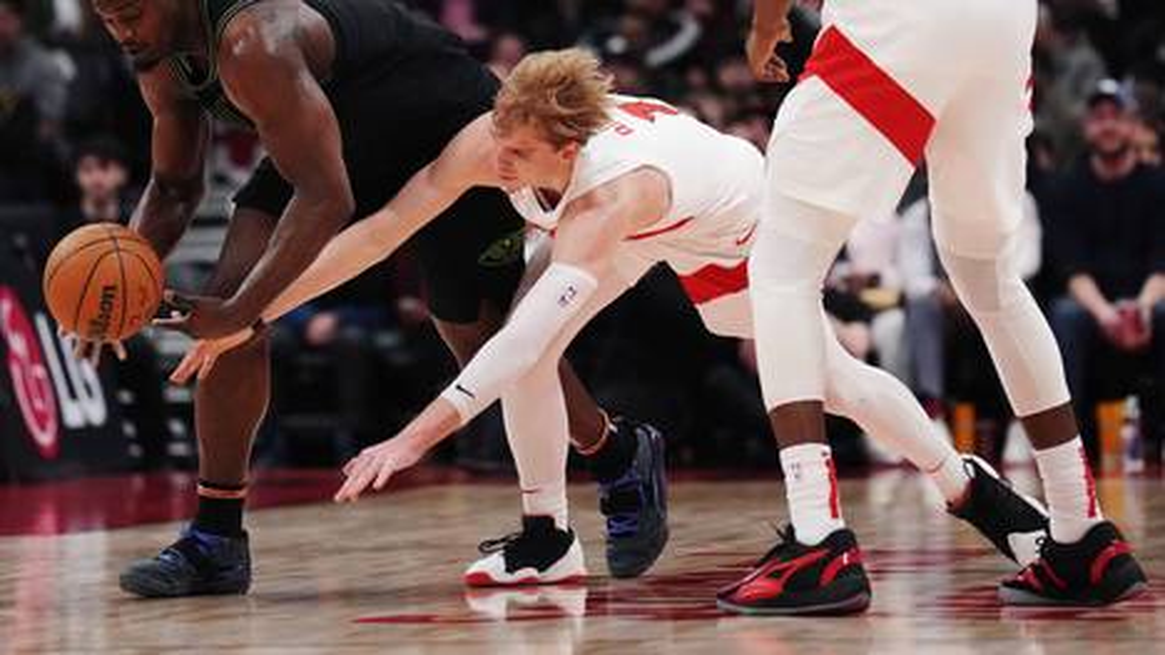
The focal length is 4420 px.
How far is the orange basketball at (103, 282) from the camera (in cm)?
909.4
